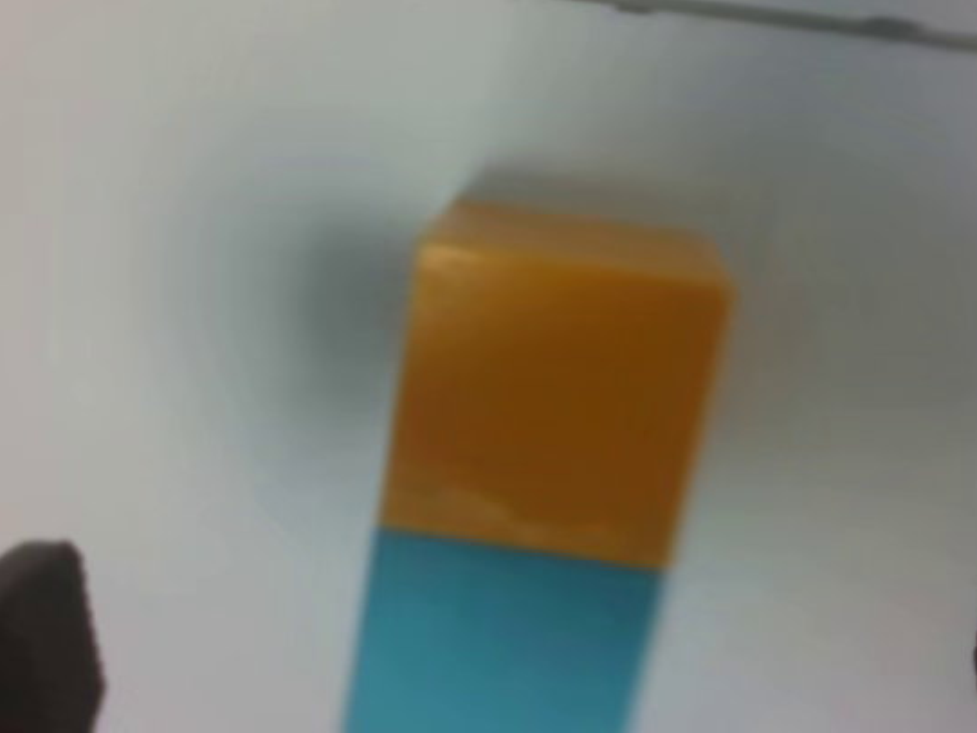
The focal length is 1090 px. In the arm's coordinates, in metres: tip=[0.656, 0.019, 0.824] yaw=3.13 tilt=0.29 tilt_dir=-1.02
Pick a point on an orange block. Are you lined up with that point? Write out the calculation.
Orange block: pixel (527, 458)
Where the gripper would land: (532, 494)
Error right in the picture: about 0.000 m
Error up in the picture: about 0.005 m
Picture right, in the arm's axes = (cos(yaw), sin(yaw)) = (cos(3.13), sin(3.13)) = (-1.000, 0.012)
Picture up, in the arm's axes = (-sin(yaw), cos(yaw)) = (-0.012, -1.000)
Move = error right * picture right + error up * picture up = 0.000 * (-1.000, 0.012) + 0.005 * (-0.012, -1.000) = (0.000, -0.005) m
New position = tip + move = (0.656, 0.019) + (0.000, -0.005) = (0.656, 0.014) m
Distance to move = sqrt(0.000^2 + (-0.005)^2) = 0.005 m
Lined up (within 0.02 m)? 0.005 < 0.02, so yes
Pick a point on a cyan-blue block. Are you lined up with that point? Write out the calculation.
Cyan-blue block: pixel (487, 638)
Where the gripper would land: (532, 494)
Error right in the picture: about -0.006 m
Error up in the picture: about -0.021 m
Picture right, in the arm's axes = (cos(yaw), sin(yaw)) = (cos(3.13), sin(3.13)) = (-1.000, 0.012)
Picture up, in the arm's axes = (-sin(yaw), cos(yaw)) = (-0.012, -1.000)
Move = error right * picture right + error up * picture up = -0.006 * (-1.000, 0.012) + (-0.021) * (-0.012, -1.000) = (0.006, 0.021) m
New position = tip + move = (0.656, 0.019) + (0.006, 0.021) = (0.662, 0.040) m
Distance to move = sqrt(0.006^2 + 0.021^2) = 0.022 m
Lined up (within 0.02 m)? 0.022 >= 0.02, so no
